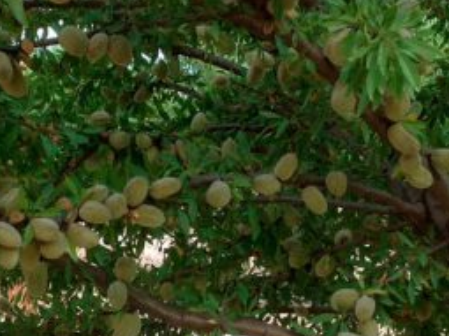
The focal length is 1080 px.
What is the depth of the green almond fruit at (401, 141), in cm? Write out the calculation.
Edges: (391, 125), (418, 153)
Actual size ≈ 4.9 cm
Apparent size = √((418 - 391)² + (153 - 125)²) = 39 px
Distance = focal length · actual size / apparent size = 1080 · 4.9 / 39 = 135.7 cm
